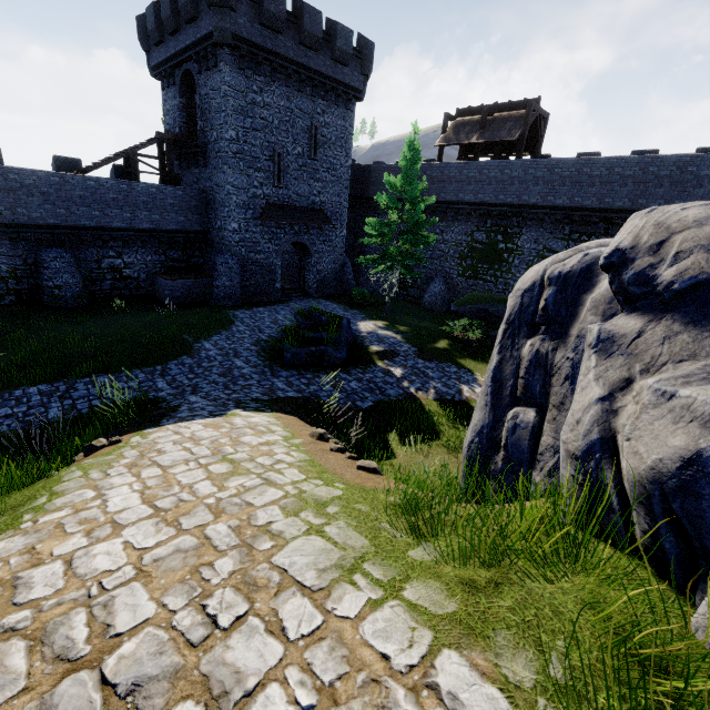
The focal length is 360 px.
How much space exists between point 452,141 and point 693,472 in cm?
2830

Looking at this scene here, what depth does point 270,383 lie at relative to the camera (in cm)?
1173

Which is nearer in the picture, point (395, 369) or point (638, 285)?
point (638, 285)

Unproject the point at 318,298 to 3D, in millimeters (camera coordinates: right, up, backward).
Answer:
(-2763, 4293, -27203)

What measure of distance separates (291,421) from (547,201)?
2192 centimetres

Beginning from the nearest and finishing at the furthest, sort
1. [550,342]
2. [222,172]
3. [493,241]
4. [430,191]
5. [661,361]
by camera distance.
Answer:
[661,361], [550,342], [222,172], [493,241], [430,191]

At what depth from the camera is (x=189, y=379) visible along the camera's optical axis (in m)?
12.0

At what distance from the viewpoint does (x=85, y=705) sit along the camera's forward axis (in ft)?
5.27

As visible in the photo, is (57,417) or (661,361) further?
(57,417)

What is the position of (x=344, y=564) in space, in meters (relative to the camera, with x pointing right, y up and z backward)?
(-0.07, -1.41, -2.40)

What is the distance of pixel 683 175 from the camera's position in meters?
17.2

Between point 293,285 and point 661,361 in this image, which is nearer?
point 661,361

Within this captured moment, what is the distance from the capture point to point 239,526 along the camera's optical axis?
288 cm

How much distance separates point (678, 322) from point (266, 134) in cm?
2426

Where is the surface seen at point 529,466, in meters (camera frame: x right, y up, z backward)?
(2.15, -1.37, -4.37)

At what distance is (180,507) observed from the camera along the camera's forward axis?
3.20m

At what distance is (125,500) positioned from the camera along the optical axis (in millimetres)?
3359

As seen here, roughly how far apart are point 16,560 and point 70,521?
50cm

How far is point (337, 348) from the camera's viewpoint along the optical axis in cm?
1453

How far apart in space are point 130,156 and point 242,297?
32.8ft

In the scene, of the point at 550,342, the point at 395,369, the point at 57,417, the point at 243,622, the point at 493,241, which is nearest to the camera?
the point at 243,622

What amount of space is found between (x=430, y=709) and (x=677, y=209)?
178 inches

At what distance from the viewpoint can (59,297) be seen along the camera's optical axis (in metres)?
18.9
